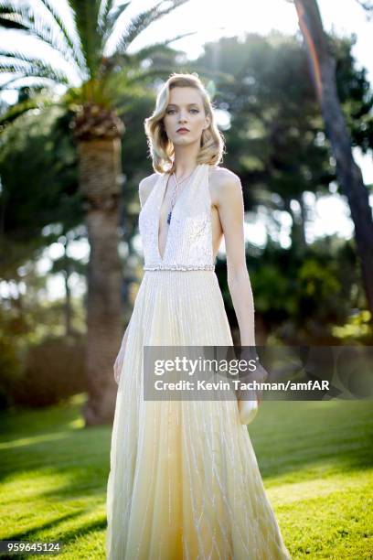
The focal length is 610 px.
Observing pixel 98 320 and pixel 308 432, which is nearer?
pixel 308 432

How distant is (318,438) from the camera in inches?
263

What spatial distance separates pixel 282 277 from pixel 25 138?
29.0ft

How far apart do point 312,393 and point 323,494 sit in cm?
518

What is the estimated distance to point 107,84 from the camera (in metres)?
10.9

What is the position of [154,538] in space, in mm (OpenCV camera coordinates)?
(-134, 1068, 2527)

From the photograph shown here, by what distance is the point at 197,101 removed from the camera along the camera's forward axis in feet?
9.50

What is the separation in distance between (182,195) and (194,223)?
0.53ft

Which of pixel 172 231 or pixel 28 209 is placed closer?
pixel 172 231

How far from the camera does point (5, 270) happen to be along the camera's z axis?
716 inches

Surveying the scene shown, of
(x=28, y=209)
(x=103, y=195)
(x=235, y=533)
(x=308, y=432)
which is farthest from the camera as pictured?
(x=28, y=209)

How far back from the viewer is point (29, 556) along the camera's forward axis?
3451 mm

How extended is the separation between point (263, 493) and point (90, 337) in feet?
29.4

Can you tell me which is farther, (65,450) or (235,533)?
(65,450)

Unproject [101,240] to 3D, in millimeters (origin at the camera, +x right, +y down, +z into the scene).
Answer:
(-1561, -734, 11281)

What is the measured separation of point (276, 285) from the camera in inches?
694

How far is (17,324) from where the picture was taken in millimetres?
18469

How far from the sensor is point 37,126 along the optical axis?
18.7 metres

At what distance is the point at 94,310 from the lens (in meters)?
11.4

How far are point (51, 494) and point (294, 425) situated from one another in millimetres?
3987

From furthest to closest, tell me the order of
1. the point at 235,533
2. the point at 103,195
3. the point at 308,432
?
1. the point at 103,195
2. the point at 308,432
3. the point at 235,533

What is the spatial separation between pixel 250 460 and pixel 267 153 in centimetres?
2041

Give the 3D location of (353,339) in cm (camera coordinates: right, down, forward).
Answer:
(349, 125, 1278)
